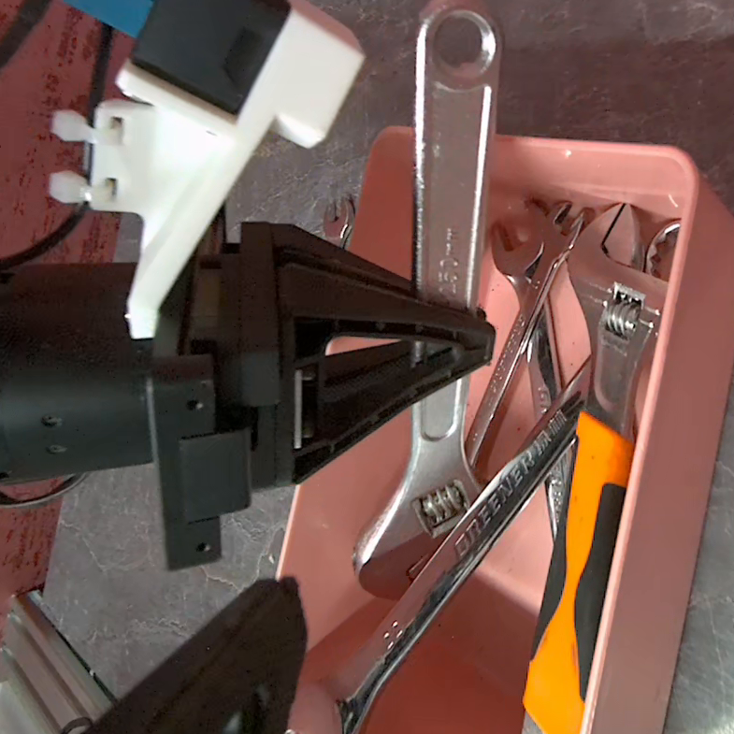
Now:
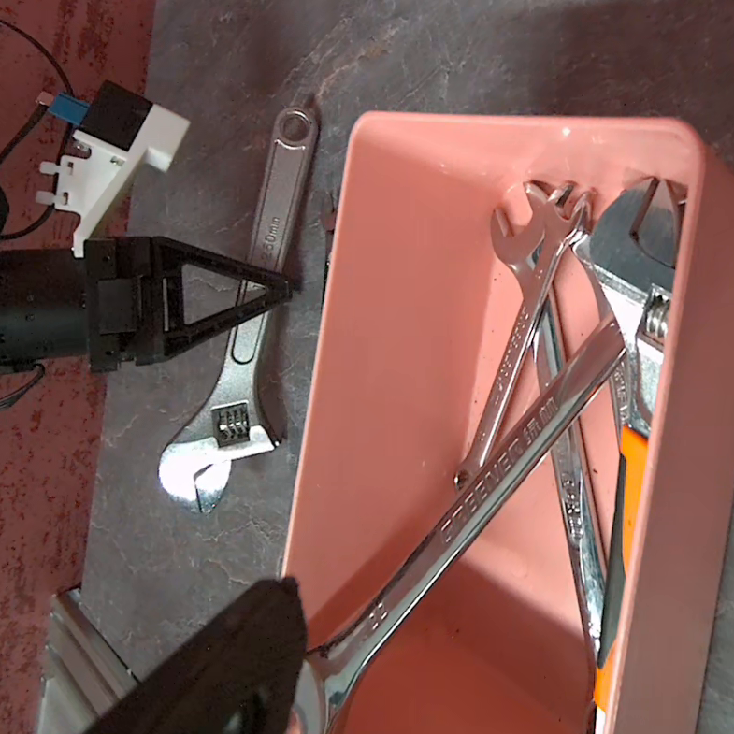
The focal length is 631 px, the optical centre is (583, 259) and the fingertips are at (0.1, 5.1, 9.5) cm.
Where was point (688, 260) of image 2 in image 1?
[679, 279]
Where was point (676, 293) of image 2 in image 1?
[667, 309]
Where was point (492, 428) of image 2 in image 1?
[483, 428]
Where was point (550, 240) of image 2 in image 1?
[547, 255]
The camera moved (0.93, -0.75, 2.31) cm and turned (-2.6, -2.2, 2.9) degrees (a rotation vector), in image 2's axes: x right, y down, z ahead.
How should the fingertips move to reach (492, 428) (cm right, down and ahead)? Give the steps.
In image 1: (483, 428)
Lens distortion: small
Corrected for the turn = (483, 428) rotated by (2.6, 2.2, -2.9) degrees = (516, 401)
Disparity in y = 401 - 428 = -27 px
Pixels from centre = 401 - 259 = 142 px
Depth = (focal length * move down - pixels from centre * move ahead) / disparity = (631 * (-0.75) - 142 * 2.31) / (-27) = (-473.25 - 328.02) / (-27) = -801.27 / (-27) = 29.7 cm
Right of the camera: about -4.3 cm
Down from the camera: about 7.4 cm
From the fingertips = (right, down, depth) - fingertips = (-4.3, 7.4, 29.7) - (0.1, 5.1, 9.5) = (-4.4, 2.3, 20.2) cm
Would closing now pinch that exact spot? no
